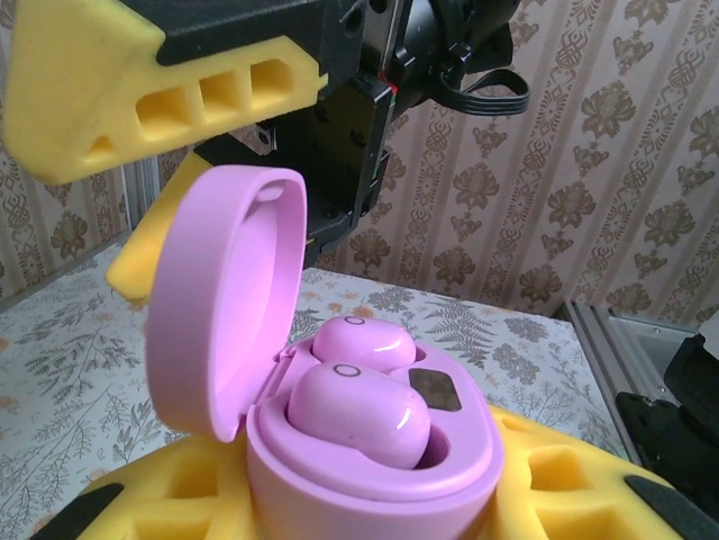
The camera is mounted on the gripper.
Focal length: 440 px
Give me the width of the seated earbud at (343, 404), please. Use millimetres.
12 mm

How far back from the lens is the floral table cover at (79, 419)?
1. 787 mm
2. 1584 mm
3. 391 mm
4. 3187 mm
3

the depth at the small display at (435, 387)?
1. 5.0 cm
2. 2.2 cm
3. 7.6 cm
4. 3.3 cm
3

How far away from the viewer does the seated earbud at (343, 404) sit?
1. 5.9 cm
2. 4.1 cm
1

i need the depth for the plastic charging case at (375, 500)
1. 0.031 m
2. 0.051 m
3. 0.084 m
2

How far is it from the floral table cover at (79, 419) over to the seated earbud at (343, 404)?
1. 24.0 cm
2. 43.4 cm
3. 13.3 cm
2

